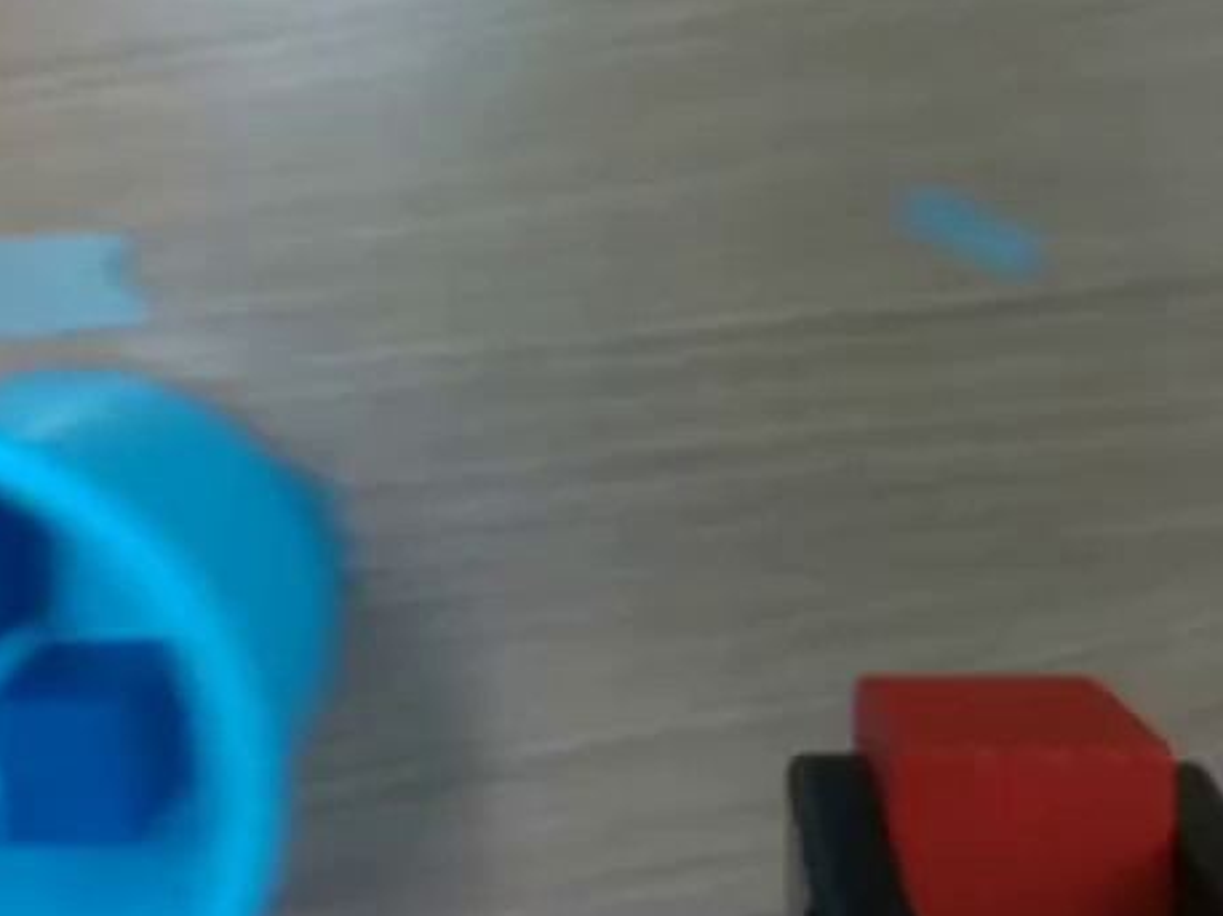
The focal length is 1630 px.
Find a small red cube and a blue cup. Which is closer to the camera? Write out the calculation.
Small red cube: at (1029, 791), depth ≈ 14.3 cm
Blue cup: at (190, 546), depth ≈ 22.3 cm
Comparison: 14.3 < 22.3
Closer: small red cube
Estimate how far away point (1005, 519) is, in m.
0.28
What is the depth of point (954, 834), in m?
0.14
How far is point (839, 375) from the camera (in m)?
0.28
